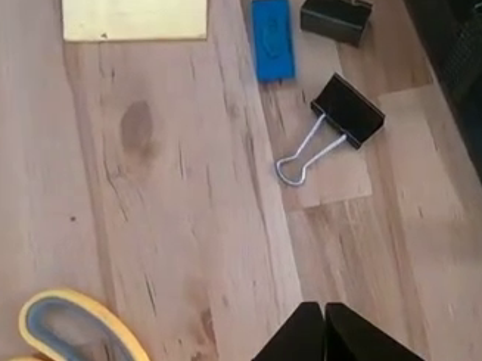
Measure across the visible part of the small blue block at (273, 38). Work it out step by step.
Physical span: about 1.9 cm
Opposite edges: (254, 40), (291, 37)
Span in pixels = sqrt((291 - 254)^2 + (40 - 37)^2) = 37 px
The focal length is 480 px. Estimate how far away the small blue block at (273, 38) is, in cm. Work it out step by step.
Depth = focal length * physical span / span in pixels = 480 * 1.9 / 37 = 24.6 cm
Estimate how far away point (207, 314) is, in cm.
22.5
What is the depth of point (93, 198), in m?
0.238
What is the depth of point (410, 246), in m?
0.226
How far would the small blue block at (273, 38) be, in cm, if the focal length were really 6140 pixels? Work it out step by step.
Depth = focal length * physical span / span in pixels = 6140 * 1.9 / 37 = 315.3 cm
